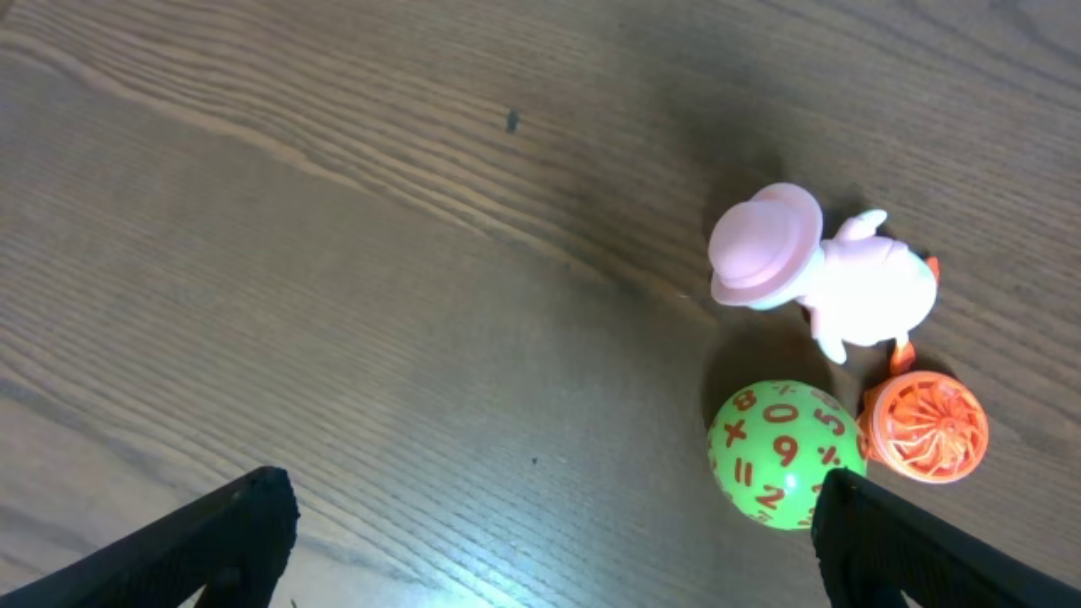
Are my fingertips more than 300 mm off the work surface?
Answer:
no
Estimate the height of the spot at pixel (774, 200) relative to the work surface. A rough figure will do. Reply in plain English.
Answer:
It's 46 mm up.
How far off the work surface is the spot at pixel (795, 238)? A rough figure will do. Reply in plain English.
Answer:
It's 55 mm up.
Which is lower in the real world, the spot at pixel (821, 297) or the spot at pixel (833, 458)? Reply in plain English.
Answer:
The spot at pixel (821, 297) is lower.
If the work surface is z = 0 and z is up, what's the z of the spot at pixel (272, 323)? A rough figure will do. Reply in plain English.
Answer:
Its height is 0 mm.
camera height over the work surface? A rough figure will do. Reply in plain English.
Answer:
It's 301 mm up.
